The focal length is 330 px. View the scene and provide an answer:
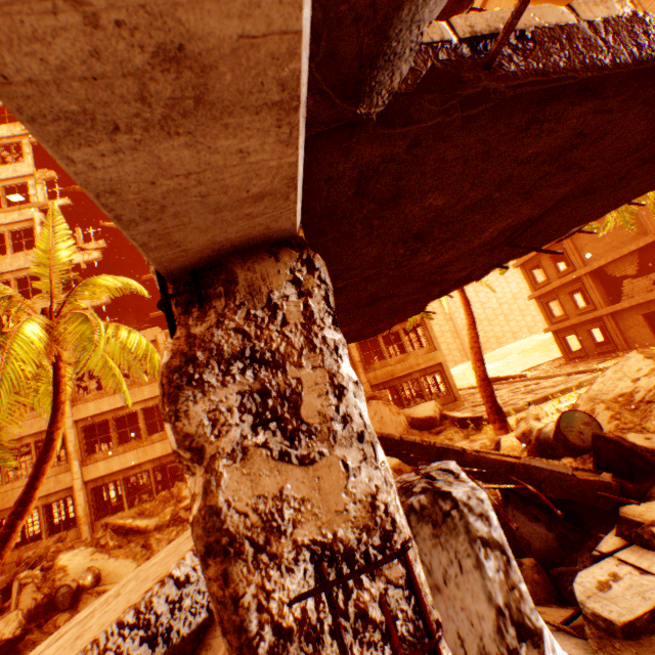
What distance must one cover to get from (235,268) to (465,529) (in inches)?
61.3

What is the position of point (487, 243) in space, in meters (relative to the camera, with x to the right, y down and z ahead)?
(1.43, -0.75, 2.92)

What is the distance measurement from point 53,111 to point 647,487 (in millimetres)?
5504

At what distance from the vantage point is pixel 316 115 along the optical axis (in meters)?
0.98

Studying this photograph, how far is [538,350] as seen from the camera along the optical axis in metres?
40.3

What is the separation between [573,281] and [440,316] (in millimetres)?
44969

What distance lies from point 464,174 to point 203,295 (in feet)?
4.49

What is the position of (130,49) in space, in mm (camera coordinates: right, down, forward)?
(-263, -371, 438)

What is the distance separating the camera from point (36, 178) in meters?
19.7

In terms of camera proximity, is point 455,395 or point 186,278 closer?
point 186,278

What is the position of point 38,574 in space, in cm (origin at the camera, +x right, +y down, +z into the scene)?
(-745, 637, 844)

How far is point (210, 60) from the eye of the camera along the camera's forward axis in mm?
481

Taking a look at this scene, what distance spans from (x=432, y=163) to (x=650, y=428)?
214 inches

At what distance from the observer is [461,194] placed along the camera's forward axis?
70.3 inches

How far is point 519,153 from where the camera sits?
1.58m

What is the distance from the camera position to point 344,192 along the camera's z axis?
4.79ft

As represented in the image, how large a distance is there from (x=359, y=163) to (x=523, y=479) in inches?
161

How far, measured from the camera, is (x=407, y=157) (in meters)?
1.35

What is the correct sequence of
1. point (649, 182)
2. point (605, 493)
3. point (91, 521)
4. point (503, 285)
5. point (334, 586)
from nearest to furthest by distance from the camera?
point (334, 586) < point (649, 182) < point (605, 493) < point (91, 521) < point (503, 285)

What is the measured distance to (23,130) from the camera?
20.2 metres

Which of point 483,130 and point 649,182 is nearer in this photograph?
point 483,130

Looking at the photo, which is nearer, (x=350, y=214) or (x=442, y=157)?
(x=442, y=157)

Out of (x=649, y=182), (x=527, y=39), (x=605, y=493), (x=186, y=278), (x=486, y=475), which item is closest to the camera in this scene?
(x=186, y=278)
